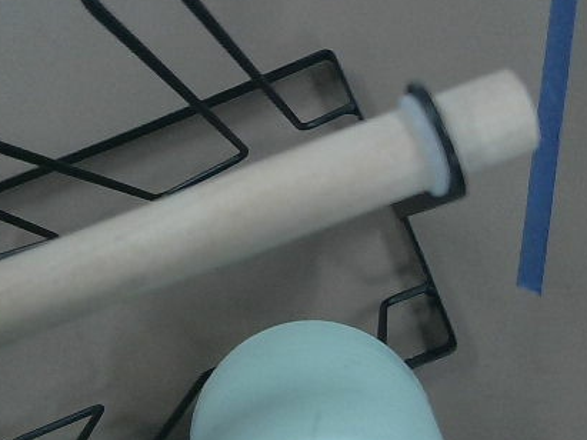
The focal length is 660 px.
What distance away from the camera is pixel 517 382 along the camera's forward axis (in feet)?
0.901

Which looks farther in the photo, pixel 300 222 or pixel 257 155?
pixel 257 155

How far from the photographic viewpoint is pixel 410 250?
0.279m

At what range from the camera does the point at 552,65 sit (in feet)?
0.905

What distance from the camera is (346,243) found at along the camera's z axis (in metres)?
0.280

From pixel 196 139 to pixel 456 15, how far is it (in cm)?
12.3

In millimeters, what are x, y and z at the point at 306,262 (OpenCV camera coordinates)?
(5, 18, 281)

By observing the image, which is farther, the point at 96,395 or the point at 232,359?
the point at 96,395

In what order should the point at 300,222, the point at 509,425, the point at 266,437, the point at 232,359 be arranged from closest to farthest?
1. the point at 300,222
2. the point at 266,437
3. the point at 232,359
4. the point at 509,425

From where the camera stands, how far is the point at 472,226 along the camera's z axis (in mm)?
277

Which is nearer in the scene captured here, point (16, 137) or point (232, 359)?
point (232, 359)

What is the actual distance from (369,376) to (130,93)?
0.598 ft

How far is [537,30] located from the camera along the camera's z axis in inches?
10.89

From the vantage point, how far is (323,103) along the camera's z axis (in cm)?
28.3

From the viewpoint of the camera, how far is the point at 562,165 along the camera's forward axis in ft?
0.901

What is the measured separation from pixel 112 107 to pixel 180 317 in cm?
9.7

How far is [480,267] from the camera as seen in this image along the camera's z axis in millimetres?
277

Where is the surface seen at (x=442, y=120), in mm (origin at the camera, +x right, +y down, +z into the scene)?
(23, -15, 102)

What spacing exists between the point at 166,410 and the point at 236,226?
20.1 centimetres

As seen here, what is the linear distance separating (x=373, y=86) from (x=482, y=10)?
0.055 meters

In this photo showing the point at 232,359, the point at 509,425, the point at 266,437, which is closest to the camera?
the point at 266,437

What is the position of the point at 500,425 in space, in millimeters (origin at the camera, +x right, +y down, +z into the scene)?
(84, 83, 275)

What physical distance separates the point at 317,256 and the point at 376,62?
0.283 ft
